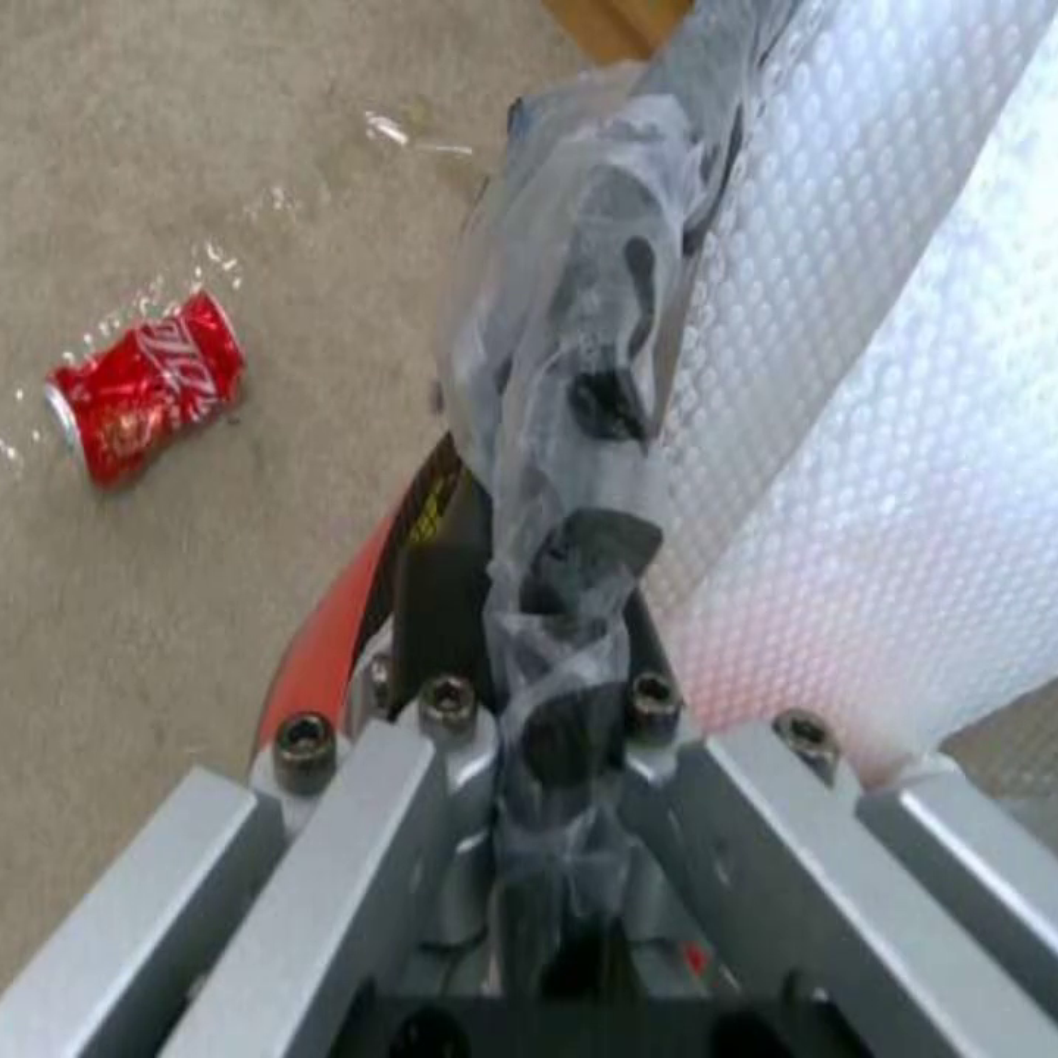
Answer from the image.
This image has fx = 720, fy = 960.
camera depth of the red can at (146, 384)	48.7 centimeters.
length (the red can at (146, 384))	11.8 centimeters.
